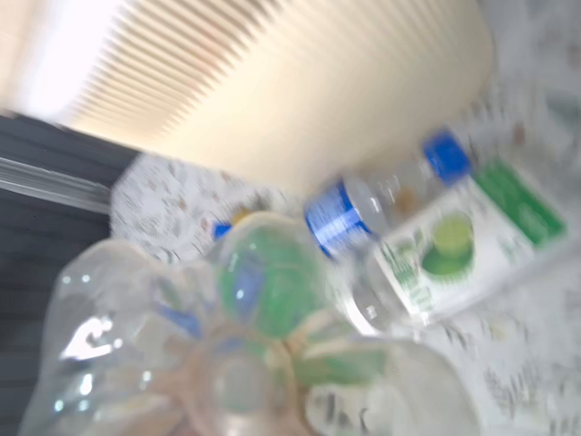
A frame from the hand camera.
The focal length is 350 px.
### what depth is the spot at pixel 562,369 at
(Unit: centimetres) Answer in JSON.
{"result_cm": 25.1}

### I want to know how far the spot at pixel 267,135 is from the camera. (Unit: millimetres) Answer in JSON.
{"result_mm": 229}

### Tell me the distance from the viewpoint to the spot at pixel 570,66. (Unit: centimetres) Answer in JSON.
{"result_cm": 28.8}

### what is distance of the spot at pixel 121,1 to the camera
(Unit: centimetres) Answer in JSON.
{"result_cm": 12.5}

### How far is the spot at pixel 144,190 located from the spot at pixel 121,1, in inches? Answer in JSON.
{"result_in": 24.0}

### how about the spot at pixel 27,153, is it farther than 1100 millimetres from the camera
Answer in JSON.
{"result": false}

